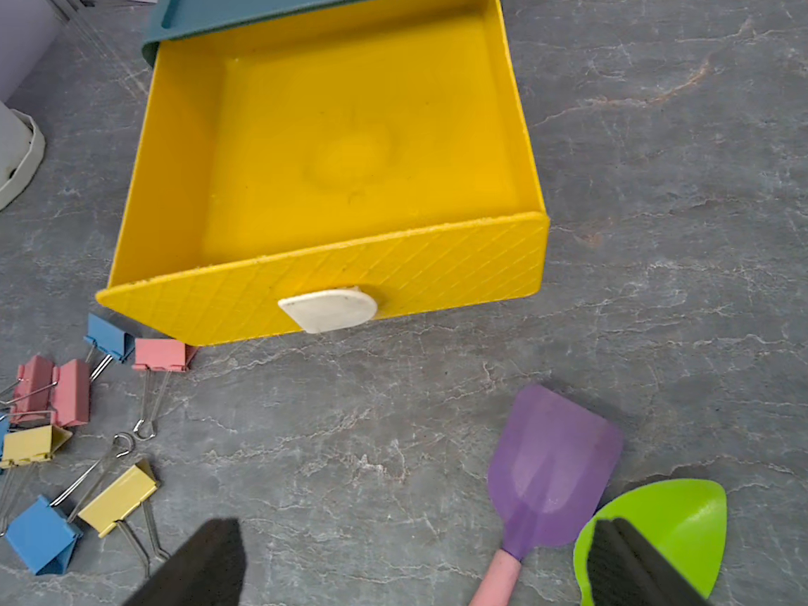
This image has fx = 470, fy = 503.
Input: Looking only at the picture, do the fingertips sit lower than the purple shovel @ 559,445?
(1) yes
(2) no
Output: 1
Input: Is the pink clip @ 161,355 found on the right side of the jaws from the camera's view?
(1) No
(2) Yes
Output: 1
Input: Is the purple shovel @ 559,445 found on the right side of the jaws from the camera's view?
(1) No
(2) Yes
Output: 2
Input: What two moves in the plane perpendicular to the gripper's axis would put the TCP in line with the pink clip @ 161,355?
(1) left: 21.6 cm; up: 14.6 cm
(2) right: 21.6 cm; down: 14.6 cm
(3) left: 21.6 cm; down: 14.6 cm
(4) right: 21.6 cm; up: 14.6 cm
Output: 3
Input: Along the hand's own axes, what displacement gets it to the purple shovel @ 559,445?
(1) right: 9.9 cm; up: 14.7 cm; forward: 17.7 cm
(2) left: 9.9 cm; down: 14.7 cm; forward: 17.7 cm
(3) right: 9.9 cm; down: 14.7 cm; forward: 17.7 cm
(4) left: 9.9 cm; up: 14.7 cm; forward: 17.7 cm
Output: 3
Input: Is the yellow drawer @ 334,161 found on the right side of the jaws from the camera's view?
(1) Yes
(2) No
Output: 2
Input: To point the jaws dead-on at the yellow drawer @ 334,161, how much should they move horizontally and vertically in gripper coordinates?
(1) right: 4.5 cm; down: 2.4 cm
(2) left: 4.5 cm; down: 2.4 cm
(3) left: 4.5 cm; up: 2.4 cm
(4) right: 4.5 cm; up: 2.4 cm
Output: 3
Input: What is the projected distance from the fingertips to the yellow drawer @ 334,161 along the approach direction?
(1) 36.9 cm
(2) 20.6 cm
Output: 2
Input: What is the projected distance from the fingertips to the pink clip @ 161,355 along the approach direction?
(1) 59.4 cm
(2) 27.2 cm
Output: 2
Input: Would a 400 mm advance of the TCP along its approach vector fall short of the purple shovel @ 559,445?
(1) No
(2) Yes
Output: 1
